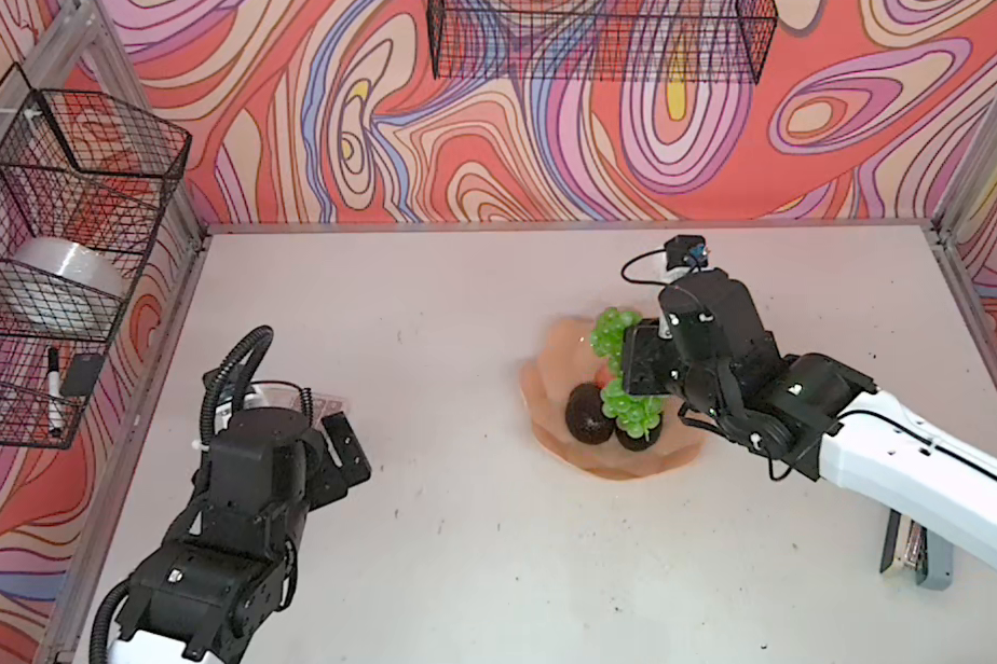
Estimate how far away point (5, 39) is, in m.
0.840
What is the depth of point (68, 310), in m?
0.737
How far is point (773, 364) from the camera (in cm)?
61.9
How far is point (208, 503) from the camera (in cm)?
55.3
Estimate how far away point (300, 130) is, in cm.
113.9
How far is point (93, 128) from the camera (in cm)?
97.7
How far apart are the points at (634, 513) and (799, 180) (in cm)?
60.3
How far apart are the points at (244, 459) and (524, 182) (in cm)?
76.8
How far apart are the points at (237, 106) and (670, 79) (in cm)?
60.6
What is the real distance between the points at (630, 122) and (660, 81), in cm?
7.3
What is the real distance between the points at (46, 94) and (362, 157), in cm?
43.1
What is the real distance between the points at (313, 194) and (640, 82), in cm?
52.4
